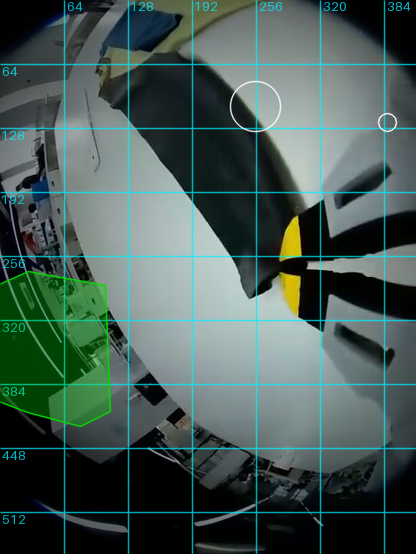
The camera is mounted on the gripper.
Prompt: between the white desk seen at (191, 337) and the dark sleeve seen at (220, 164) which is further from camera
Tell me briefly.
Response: The white desk, I'd say.

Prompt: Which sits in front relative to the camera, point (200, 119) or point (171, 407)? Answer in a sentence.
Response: It's point (200, 119).

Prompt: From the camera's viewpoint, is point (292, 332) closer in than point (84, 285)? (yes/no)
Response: yes

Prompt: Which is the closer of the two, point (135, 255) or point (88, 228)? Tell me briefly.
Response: Going with point (135, 255).

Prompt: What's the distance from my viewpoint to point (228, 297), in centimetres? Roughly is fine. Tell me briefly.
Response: Estimated at 23 cm.

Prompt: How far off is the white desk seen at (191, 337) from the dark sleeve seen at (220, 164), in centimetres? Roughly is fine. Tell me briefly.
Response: Close to 31 cm.

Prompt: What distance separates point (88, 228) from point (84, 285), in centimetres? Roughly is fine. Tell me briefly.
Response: Roughly 165 cm in a straight line.

